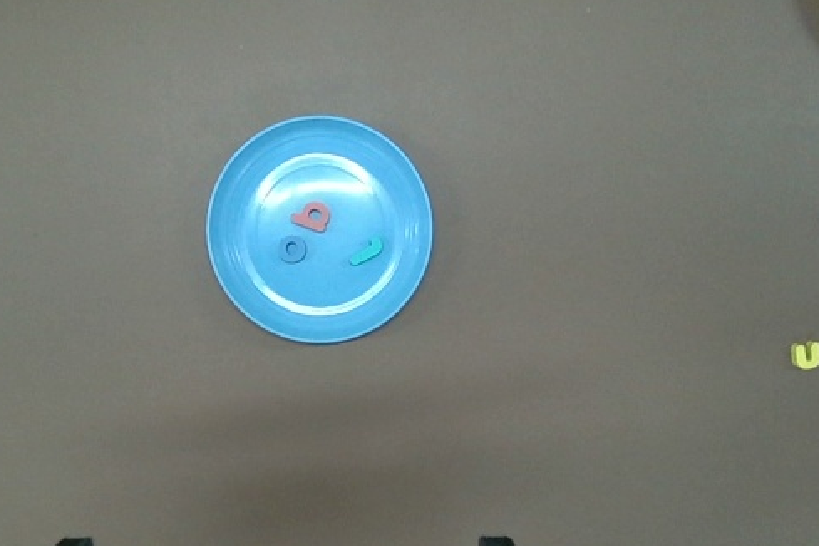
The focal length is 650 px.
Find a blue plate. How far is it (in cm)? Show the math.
Pixel: (319, 221)
Opposite edges: (319, 116), (319, 342)
Size in pixels = 342 - 116 = 226 px
Actual size ≈ 19.9 cm
Distance = focal length * actual size / size in pixels = 650 * 19.9 / 226 = 57.2 cm
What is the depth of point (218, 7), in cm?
57.4
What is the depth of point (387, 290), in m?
0.588
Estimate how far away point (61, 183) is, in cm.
58.7
